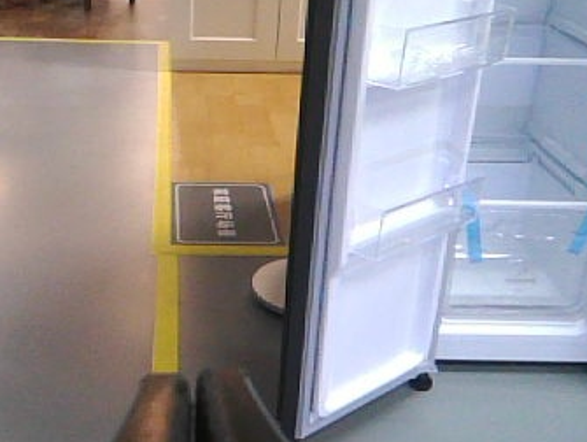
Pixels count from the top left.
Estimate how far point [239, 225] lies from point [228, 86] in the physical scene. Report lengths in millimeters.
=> Roughly 1435 millimeters in a straight line.
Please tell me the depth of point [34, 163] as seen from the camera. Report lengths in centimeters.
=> Approximately 272.2 centimeters.
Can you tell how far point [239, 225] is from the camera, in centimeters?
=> The depth is 238.2 centimeters.
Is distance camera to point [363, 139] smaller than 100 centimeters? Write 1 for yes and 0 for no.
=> 0
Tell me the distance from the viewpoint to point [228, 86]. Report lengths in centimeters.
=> It's roughly 368.5 centimeters from the lens.
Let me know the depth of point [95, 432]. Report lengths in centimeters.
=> Roughly 153.0 centimeters from the viewpoint.
